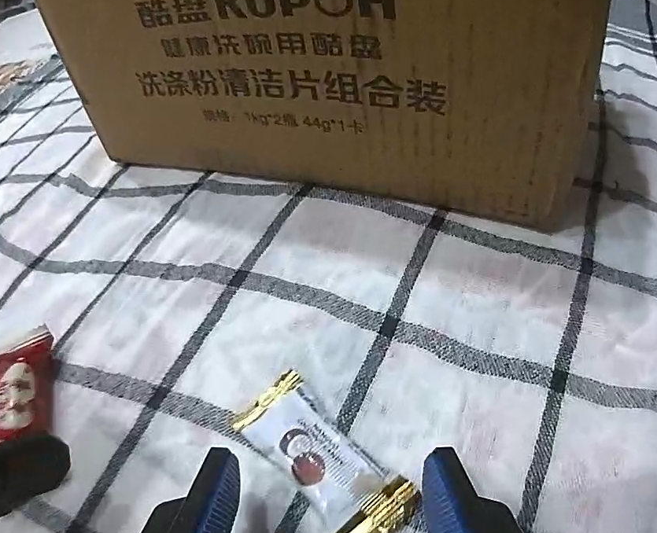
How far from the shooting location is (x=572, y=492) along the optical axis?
0.375ft

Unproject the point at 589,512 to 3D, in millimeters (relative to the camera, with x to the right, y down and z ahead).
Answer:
(74, 67, 109)

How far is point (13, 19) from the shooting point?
874 mm

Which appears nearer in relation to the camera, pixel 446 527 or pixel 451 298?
pixel 446 527

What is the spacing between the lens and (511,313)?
15.8 centimetres

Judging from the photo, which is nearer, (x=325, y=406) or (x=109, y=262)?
(x=325, y=406)

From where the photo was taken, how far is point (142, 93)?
203 mm

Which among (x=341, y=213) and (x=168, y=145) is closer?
(x=341, y=213)

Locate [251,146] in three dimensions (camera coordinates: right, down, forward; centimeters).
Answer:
(-3.4, -5.3, 20.9)

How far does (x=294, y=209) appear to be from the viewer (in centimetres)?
20.7

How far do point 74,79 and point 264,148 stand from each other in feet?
0.360

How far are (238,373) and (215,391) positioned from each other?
0.033ft

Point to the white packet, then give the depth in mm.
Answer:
(324, 464), 123 mm

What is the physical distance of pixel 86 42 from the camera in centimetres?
18.7

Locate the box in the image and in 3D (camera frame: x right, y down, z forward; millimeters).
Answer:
(324, 23), at (-1, -81, 148)

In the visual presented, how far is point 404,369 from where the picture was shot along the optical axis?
0.150 m

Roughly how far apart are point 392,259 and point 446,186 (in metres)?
0.037

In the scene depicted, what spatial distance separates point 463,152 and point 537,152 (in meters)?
0.027

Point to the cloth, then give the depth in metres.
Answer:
(599,354), 0.142 metres

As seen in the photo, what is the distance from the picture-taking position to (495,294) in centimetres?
16.5
